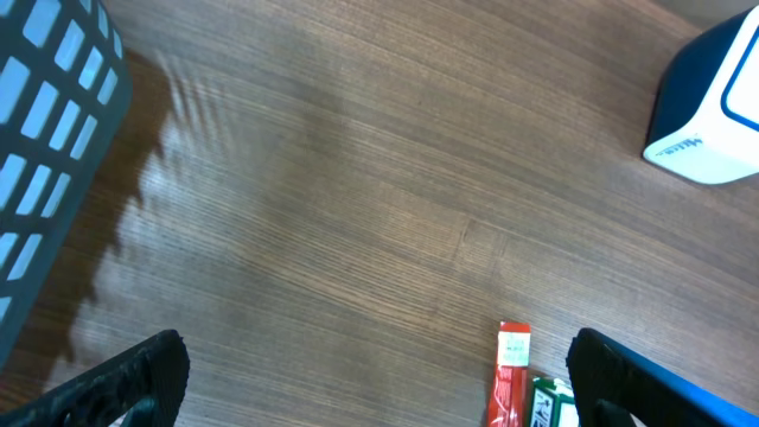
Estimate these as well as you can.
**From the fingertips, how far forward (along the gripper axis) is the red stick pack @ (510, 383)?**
14.0 cm.

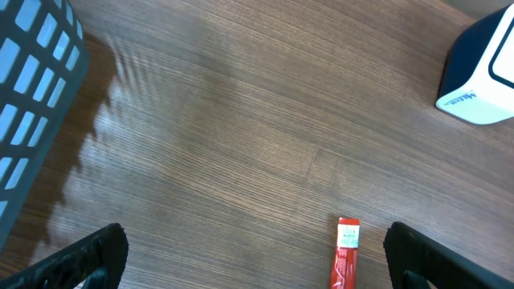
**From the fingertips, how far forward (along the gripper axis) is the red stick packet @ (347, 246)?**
15.2 cm.

